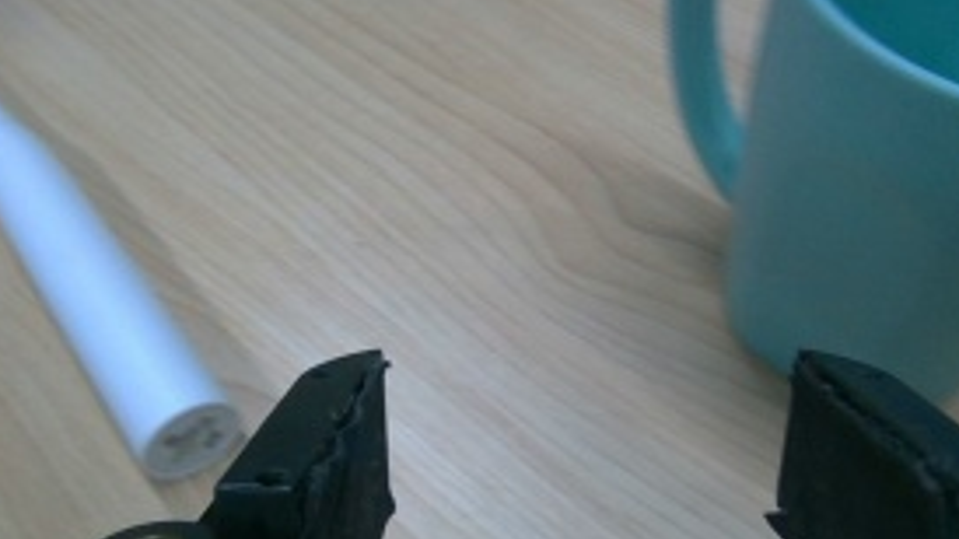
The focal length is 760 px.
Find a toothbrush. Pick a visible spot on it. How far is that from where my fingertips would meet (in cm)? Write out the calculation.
Where the fingertips would meet: pixel (580, 400), depth ≈ 11.2 cm
Toothbrush: pixel (162, 400), depth ≈ 17.7 cm
Ahead = object depth − fingertip depth = 17.7 − 11.2 = 6.5 cm
Right of the fingertips ≈ -9.2 cm
Down from the fingertips ≈ 0.4 cm
Total distance = √(ahead² + right² + down²) = √(6.5² + (-9.2)² + 0.4²) = 11.3 cm
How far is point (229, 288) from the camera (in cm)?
22.5
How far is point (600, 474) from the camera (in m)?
0.189
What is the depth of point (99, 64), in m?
0.283
